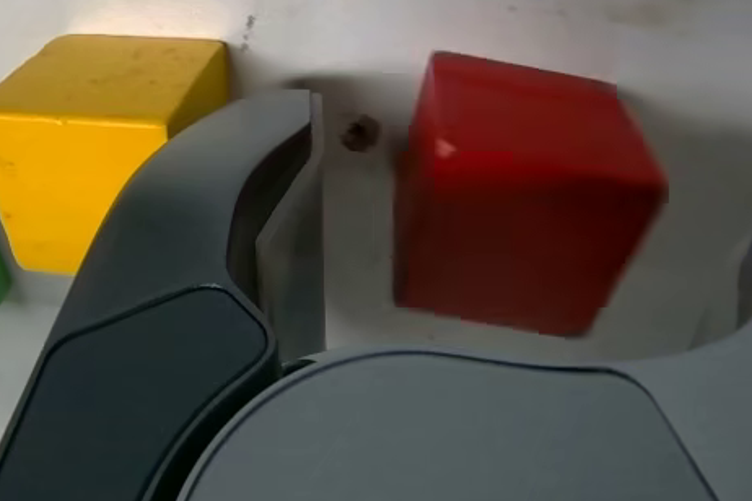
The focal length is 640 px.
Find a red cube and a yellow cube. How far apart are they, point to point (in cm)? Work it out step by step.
Red cube: at (529, 189), depth ≈ 11.3 cm
Yellow cube: at (93, 104), depth ≈ 12.6 cm
Offset across the image ≈ 8.3 cm
Depth offset = 12.6 - 11.3 = 1.3 cm
Distance = √(offset across the image² + depth offset²) = √(8.3² + 1.3²) = 8.4 cm
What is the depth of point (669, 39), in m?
0.134
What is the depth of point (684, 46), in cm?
13.5
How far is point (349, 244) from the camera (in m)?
0.179
